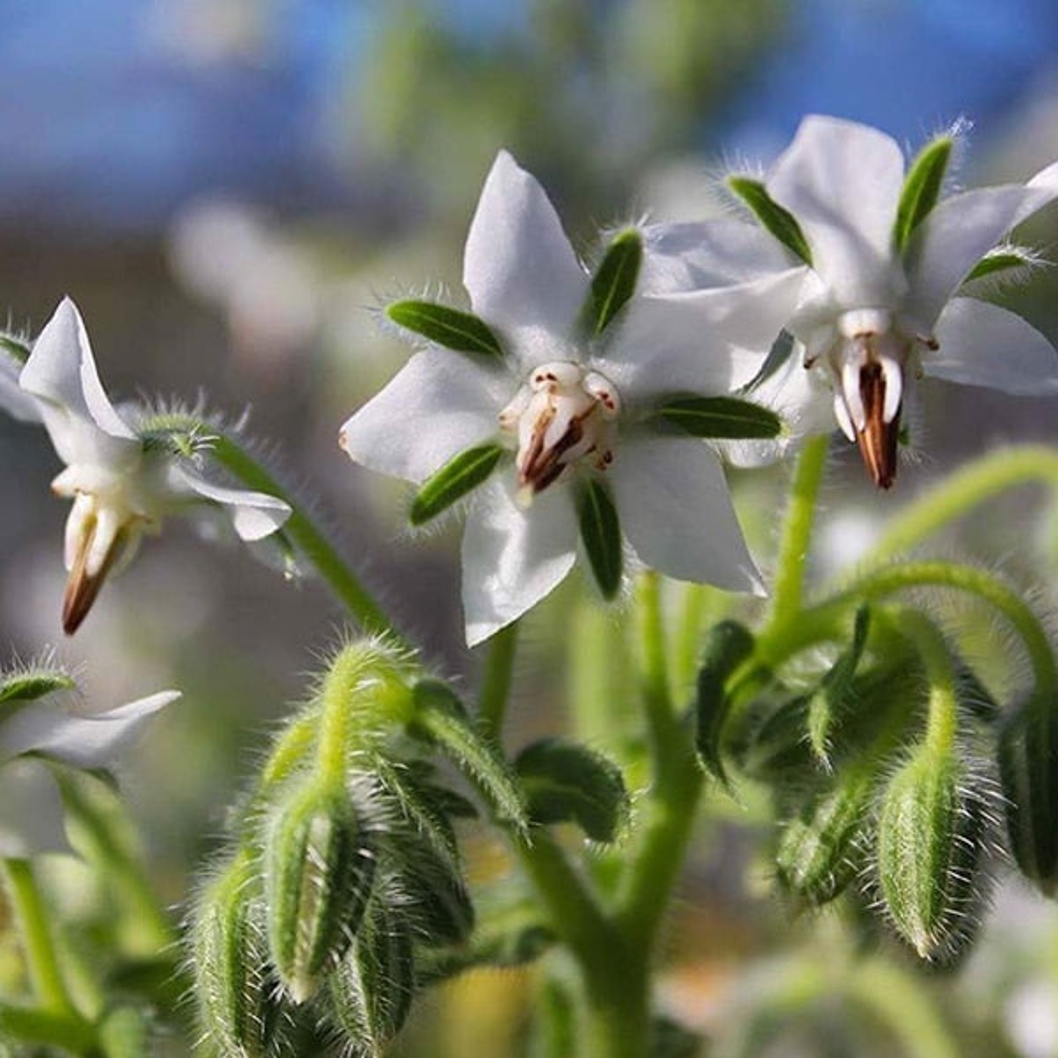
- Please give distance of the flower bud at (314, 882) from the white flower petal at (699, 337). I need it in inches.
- 1.3 inches.
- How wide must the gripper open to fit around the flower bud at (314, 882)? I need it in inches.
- 0.2 inches.
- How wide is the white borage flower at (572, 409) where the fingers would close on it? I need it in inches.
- 0.8 inches.
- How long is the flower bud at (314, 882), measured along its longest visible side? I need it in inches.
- 0.4 inches.
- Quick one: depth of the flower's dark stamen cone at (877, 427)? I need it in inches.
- 6.2 inches.
